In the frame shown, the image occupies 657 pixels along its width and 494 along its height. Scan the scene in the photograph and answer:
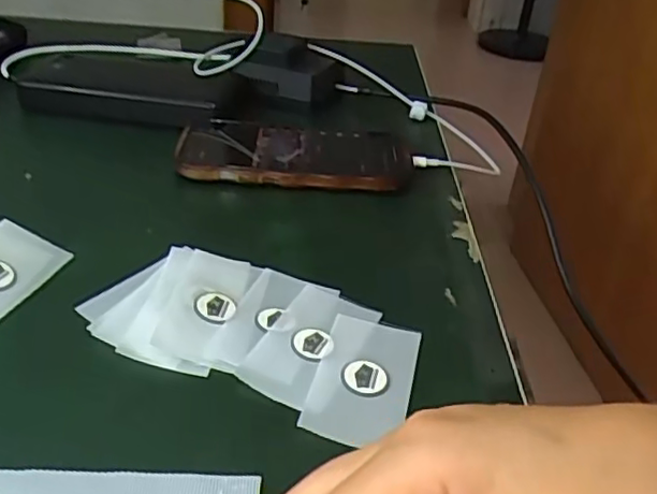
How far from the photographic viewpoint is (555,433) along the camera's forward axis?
17.4 cm

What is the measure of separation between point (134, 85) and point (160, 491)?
0.348 m

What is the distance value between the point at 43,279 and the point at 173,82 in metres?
0.229

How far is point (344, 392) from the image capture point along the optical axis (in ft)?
0.923

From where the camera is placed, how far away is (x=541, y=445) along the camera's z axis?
0.170 meters

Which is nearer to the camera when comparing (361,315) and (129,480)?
(129,480)

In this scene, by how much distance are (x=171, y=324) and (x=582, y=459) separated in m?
0.187

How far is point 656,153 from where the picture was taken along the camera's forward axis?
1140 mm

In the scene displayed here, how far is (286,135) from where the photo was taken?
1.535ft

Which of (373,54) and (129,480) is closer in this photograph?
(129,480)

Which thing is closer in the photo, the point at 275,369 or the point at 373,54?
the point at 275,369

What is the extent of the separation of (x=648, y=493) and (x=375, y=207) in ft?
0.890

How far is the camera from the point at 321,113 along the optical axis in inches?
21.34

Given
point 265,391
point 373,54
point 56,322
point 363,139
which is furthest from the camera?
point 373,54

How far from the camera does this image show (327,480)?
0.659 feet

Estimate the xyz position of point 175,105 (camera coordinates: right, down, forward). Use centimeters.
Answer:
(-10.9, -10.0, 48.1)

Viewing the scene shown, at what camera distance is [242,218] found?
1.311 feet

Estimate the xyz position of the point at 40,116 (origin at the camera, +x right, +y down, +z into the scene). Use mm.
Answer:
(-208, -94, 489)

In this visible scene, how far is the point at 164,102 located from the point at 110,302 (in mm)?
212

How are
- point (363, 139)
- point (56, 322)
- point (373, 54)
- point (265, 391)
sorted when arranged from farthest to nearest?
point (373, 54) > point (363, 139) > point (56, 322) > point (265, 391)

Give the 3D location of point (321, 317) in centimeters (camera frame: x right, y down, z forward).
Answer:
(-0.3, 3.3, 32.1)

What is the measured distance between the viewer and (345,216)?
1.327ft

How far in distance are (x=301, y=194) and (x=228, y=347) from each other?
14.8cm
